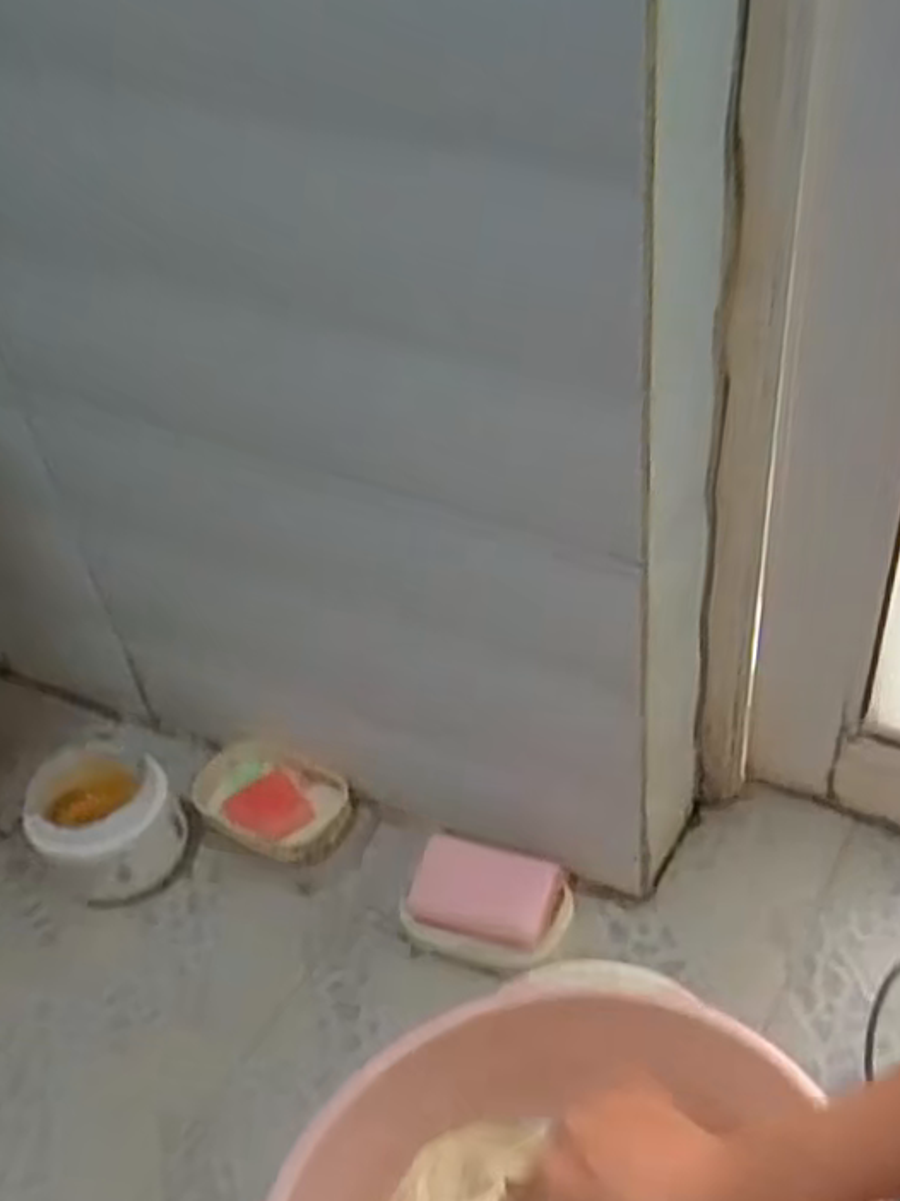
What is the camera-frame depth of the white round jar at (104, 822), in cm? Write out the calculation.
Edges: (20, 823), (189, 823)
Actual span across the view ≈ 12.6 cm
Span in pixels = 189 - 20 = 169 px
Focal length ≈ 1160 px
Depth = focal length × actual span / span in pixels = 1160 × 12.6 / 169 = 86.5 cm
